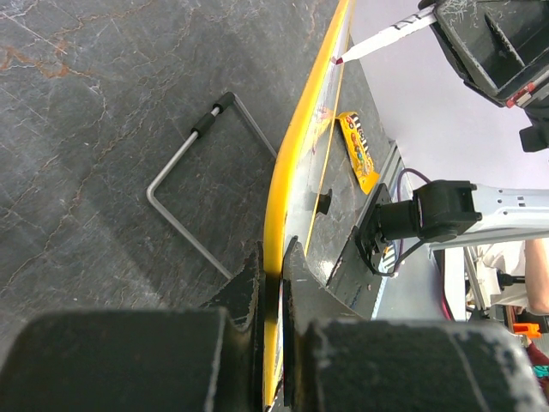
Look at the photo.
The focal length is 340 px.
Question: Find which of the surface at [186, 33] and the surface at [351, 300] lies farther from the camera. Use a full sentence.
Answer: Of the pair the surface at [186, 33] and the surface at [351, 300], the one farther out is the surface at [351, 300].

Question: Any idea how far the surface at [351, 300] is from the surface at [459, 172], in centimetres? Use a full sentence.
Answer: The surface at [459, 172] lies at a distance from the surface at [351, 300] of about 53.4 centimeters.

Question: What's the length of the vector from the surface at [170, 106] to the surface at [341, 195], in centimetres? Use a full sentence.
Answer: The distance of the surface at [170, 106] from the surface at [341, 195] is about 30.2 centimeters.

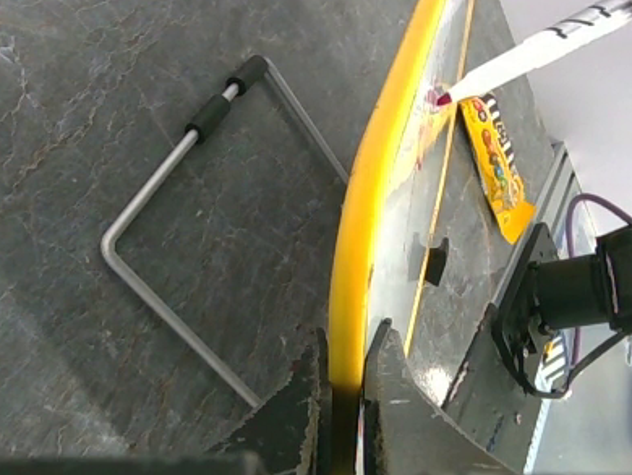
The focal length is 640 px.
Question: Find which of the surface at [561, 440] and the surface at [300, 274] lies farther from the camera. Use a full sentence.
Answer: Of the pair the surface at [561, 440] and the surface at [300, 274], the one farther out is the surface at [561, 440].

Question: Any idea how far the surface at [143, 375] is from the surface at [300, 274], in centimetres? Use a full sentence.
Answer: The surface at [300, 274] lies at a distance from the surface at [143, 375] of about 10.8 centimeters.

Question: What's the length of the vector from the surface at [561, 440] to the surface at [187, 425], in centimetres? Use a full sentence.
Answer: The distance of the surface at [561, 440] from the surface at [187, 425] is about 44.0 centimeters.

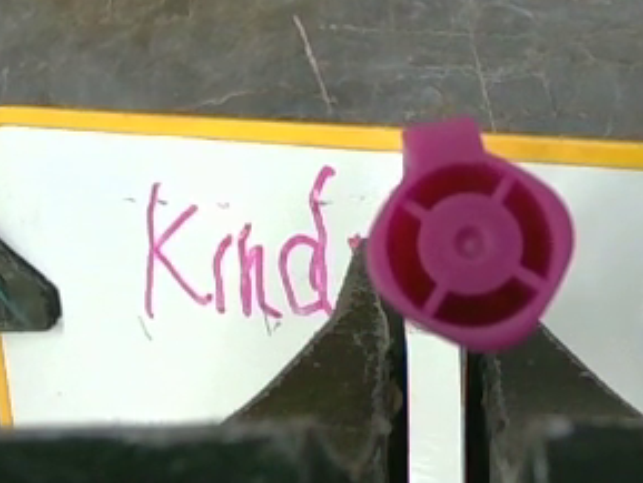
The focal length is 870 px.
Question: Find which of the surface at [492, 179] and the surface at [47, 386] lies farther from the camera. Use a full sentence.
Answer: Of the pair the surface at [492, 179] and the surface at [47, 386], the one farther out is the surface at [47, 386].

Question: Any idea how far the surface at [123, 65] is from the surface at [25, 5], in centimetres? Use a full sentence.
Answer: The surface at [25, 5] lies at a distance from the surface at [123, 65] of about 12.1 centimeters.

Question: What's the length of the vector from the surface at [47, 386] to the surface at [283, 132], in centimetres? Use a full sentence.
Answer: The distance of the surface at [47, 386] from the surface at [283, 132] is about 12.5 centimeters.

